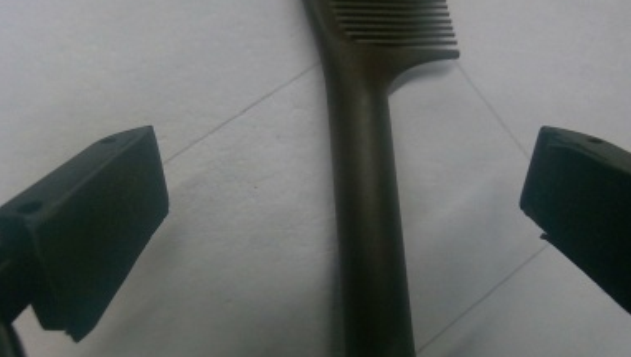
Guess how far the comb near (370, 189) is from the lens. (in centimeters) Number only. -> 10.0
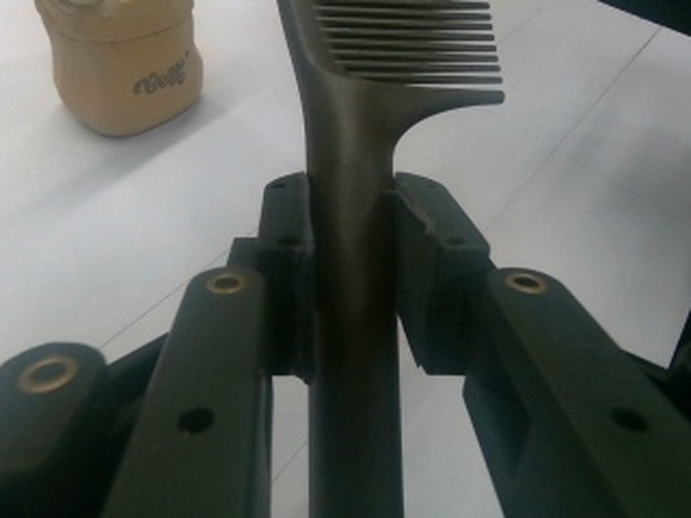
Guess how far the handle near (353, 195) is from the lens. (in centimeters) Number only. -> 9.9
